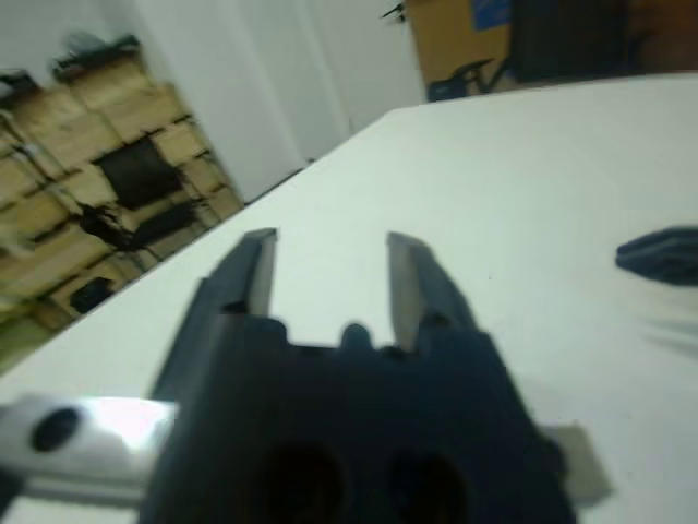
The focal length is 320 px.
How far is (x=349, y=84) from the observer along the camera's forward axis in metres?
2.537

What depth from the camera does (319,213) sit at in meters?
0.516

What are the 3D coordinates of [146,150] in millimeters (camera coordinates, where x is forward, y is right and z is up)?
(1997, -1160, 710)

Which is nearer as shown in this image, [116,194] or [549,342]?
[549,342]

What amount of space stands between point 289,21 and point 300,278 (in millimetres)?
2621

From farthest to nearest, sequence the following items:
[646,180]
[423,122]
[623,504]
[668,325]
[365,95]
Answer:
[365,95], [423,122], [646,180], [668,325], [623,504]

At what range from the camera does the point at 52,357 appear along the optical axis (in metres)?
0.409

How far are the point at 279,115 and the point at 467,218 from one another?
7.961ft

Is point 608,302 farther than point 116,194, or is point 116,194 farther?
point 116,194

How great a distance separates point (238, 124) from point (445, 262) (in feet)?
7.843

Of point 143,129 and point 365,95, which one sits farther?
point 365,95

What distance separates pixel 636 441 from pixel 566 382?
0.148 feet

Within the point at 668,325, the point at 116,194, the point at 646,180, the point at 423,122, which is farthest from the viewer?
the point at 116,194

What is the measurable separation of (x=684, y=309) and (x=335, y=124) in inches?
111.28

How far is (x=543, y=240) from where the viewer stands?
0.320 m

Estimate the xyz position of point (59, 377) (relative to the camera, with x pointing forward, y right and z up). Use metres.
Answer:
(0.372, -0.321, -0.133)

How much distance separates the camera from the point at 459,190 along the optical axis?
17.63 inches

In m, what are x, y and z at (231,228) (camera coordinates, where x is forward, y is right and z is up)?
(0.567, -0.179, 0.063)

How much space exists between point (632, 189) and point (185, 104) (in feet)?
8.021

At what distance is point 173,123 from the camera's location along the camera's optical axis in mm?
2207

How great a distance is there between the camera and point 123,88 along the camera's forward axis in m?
2.027

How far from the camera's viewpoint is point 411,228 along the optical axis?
406 mm

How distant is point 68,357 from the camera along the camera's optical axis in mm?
398
